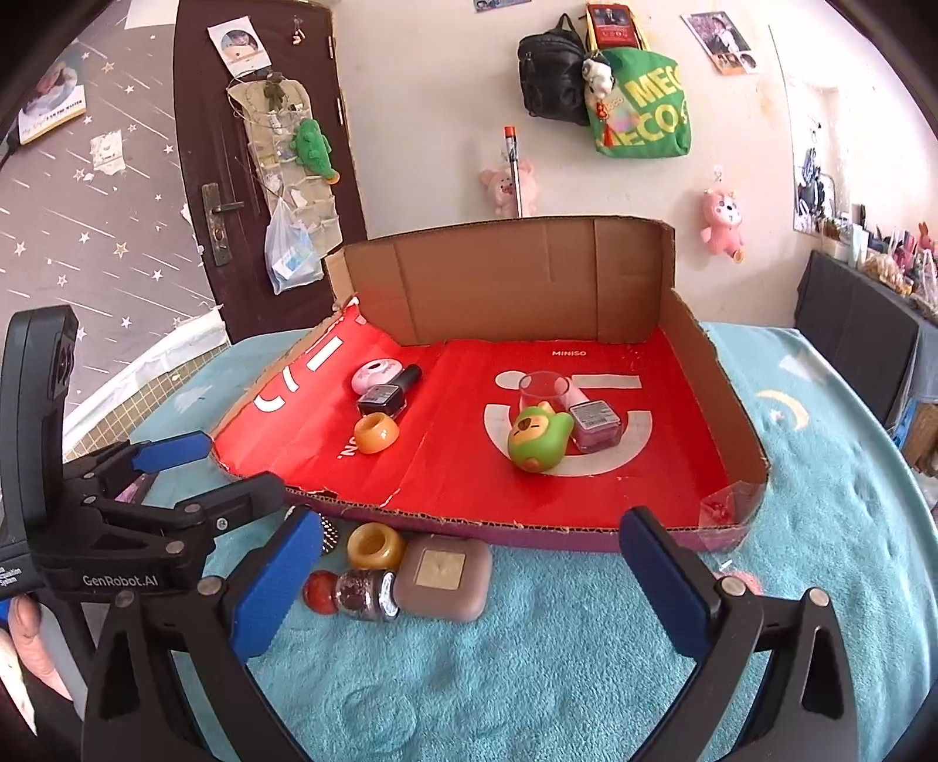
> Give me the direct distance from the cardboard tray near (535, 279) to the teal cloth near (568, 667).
33.7 centimeters
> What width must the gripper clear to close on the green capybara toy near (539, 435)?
3.8 centimeters
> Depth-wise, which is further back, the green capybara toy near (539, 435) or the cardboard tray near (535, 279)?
the cardboard tray
